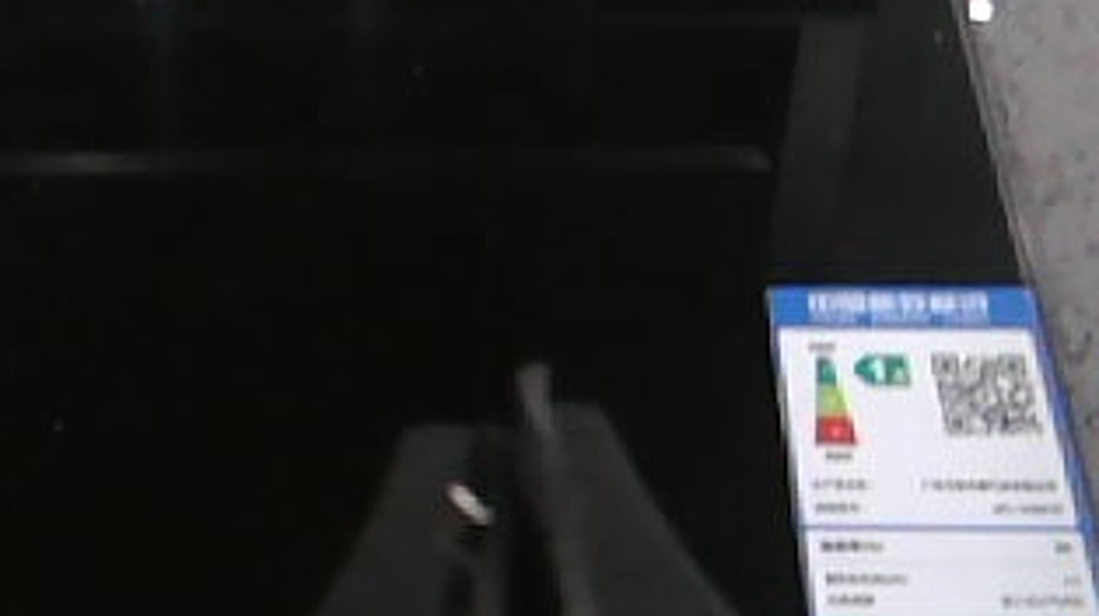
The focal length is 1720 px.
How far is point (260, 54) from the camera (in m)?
0.343
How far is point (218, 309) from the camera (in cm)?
30.2
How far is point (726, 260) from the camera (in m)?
0.308
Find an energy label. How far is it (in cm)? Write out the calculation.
Location: (943, 477)
Edges: (793, 500), (1078, 462)
Size in pixels = √((1078 - 793)² + (500 - 462)²) = 288 px
Actual size ≈ 4.7 cm
Depth = focal length · actual size / size in pixels = 1720 · 4.7 / 288 = 28.1 cm
